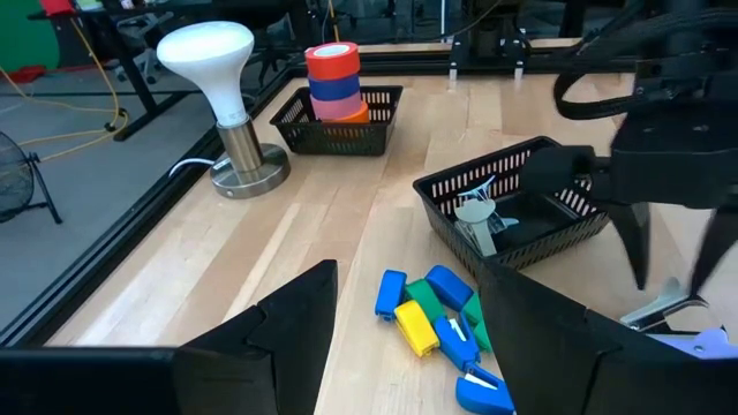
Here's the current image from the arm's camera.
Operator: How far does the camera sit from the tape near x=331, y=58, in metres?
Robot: That's 0.427 metres.
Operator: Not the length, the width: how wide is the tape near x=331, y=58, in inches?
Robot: I'd estimate 2.4 inches.
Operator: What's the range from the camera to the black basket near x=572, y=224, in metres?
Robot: It's roughly 0.300 metres from the lens.
